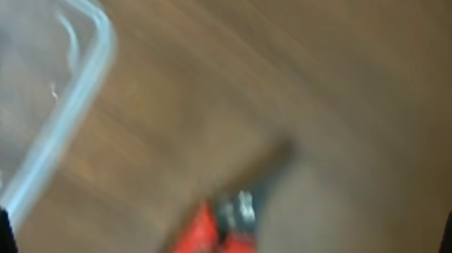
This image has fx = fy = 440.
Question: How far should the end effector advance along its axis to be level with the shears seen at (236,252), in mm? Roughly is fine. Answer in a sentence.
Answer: In the gripper's forward direction, the gap from the tips to the shears seen at (236,252) measures 173mm.

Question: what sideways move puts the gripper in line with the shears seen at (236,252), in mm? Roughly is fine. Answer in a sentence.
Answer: The lateral offset of the shears seen at (236,252) from the gripper fingertips is 4mm to the right.

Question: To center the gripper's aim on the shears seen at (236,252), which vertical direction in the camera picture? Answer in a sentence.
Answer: The gripper, to aim squarely at the shears seen at (236,252), must move in the image down.

